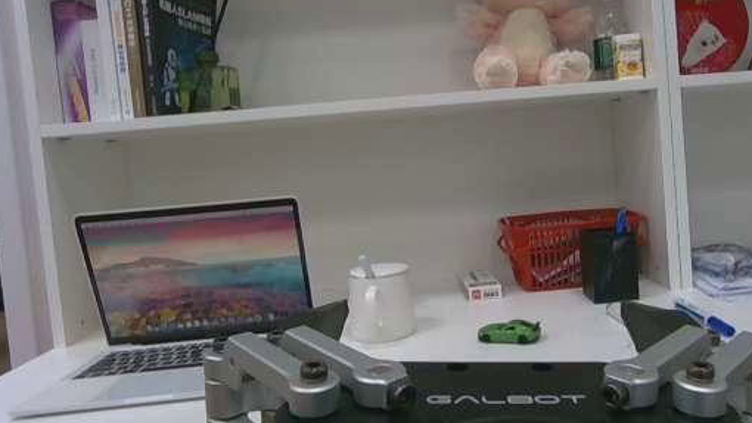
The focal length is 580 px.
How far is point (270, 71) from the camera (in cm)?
112.7
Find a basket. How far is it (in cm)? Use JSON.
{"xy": [541, 242], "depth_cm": 99.0}
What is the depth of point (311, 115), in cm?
90.3
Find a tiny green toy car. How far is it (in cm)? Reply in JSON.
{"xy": [518, 330], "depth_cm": 75.1}
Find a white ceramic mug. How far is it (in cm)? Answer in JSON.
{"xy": [381, 301], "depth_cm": 79.3}
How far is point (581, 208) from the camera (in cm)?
117.2
